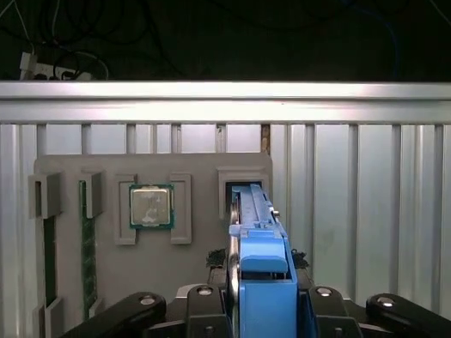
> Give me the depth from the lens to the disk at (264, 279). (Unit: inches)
The z-distance from the camera to the disk at (264, 279) is 4.9 inches.
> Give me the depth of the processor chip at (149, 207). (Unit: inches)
The z-distance from the camera to the processor chip at (149, 207) is 11.1 inches.
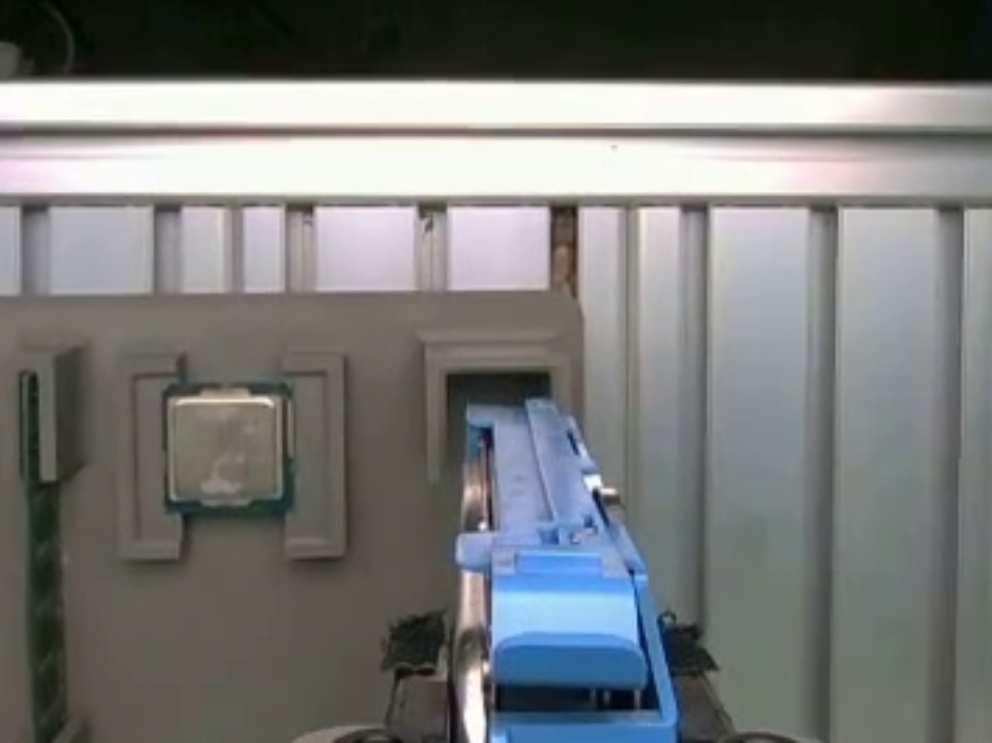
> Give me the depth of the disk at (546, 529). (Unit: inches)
The z-distance from the camera to the disk at (546, 529) is 6.3 inches.
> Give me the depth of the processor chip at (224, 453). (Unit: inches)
The z-distance from the camera to the processor chip at (224, 453) is 12.3 inches.
